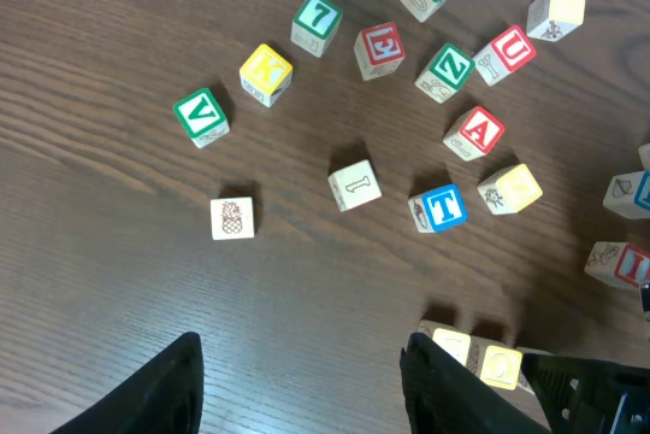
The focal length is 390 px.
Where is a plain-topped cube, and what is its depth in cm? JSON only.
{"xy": [352, 181], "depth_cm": 29.7}
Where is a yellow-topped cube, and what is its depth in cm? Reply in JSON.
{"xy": [266, 70], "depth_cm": 29.6}
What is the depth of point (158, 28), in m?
0.322
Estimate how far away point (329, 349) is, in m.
0.321
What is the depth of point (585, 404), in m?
0.245
